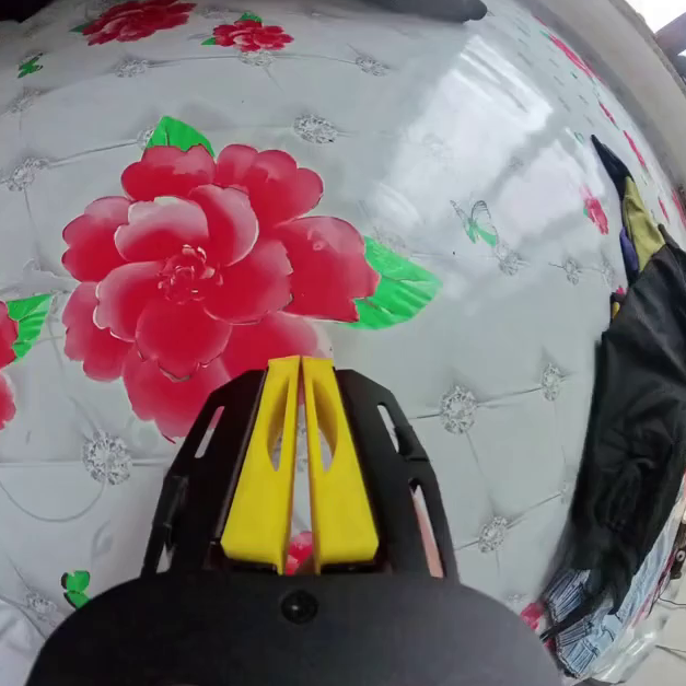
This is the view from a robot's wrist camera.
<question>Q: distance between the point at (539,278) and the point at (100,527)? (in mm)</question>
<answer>417 mm</answer>
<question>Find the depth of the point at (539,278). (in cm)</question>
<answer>27.0 cm</answer>
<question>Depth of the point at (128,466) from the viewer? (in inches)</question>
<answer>5.8 in</answer>
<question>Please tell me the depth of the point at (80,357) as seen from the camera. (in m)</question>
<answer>0.142 m</answer>
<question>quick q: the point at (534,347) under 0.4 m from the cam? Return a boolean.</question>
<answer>true</answer>
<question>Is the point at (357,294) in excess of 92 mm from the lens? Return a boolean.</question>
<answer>true</answer>
